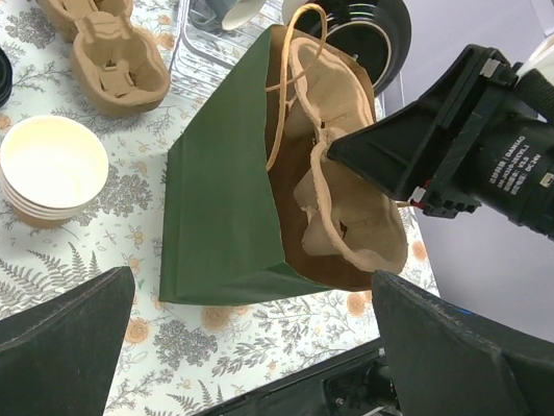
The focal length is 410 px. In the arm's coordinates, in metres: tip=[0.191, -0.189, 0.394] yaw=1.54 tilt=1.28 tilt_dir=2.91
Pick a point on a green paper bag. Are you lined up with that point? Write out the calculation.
Green paper bag: at (234, 220)
Going straight down, the gripper lands at: (66, 342)
Gap right in the image: about 0.090 m
Gap up in the image: about 0.095 m
Image right, in the arm's axes = (cos(yaw), sin(yaw)) = (cos(1.54), sin(1.54)) = (0.031, 1.000)
Image up, in the arm's axes = (-sin(yaw), cos(yaw)) = (-1.000, 0.031)
Move = gap right * image right + gap up * image up = 0.090 * (0.031, 1.000) + 0.095 * (-1.000, 0.031) = (-0.092, 0.093) m
New position = tip + move = (0.191, -0.189) + (-0.092, 0.093) = (0.099, -0.096) m
Distance to move = sqrt((-0.092)^2 + 0.093^2) = 0.131 m
Lined up (within 0.02 m)? 0.131 >= 0.02, so no
